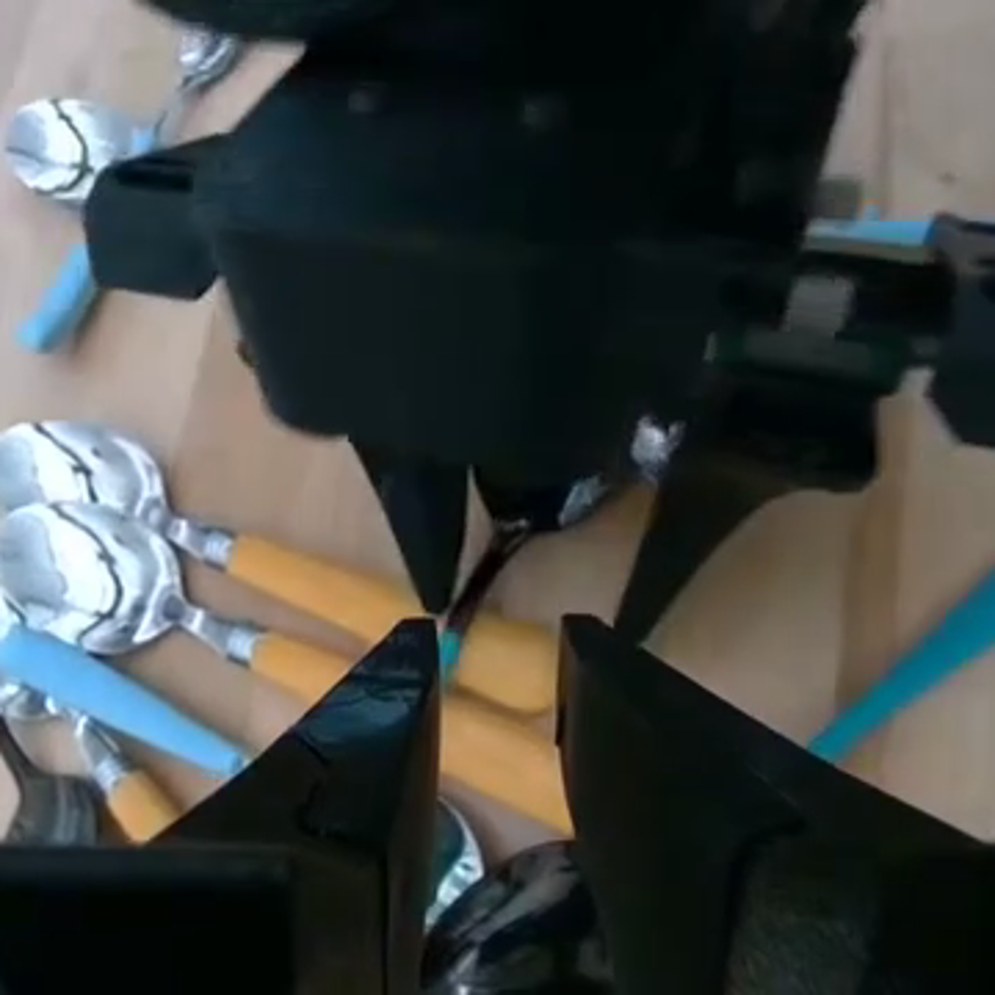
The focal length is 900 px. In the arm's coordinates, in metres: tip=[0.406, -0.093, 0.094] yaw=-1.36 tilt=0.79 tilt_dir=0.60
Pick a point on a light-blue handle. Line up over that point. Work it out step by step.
Light-blue handle: pixel (40, 661)
Where the gripper would land: (614, 746)
Gap right in the image: about -0.158 m
Gap up in the image: about 0.029 m
Image right, in the arm's axes = (cos(yaw), sin(yaw)) = (cos(-1.36), sin(-1.36)) = (0.209, -0.978)
Image up, in the arm's axes = (-sin(yaw), cos(yaw)) = (0.978, 0.209)
Move = gap right * image right + gap up * image up = -0.158 * (0.209, -0.978) + 0.029 * (0.978, 0.209) = (-0.005, 0.161) m
Target = tip + move = (0.406, -0.093) + (-0.005, 0.161) = (0.401, 0.068) m
Distance to move = sqrt((-0.005)^2 + 0.161^2) = 0.161 m
Lined up already (within 0.02 m)? 0.161 >= 0.02, so no
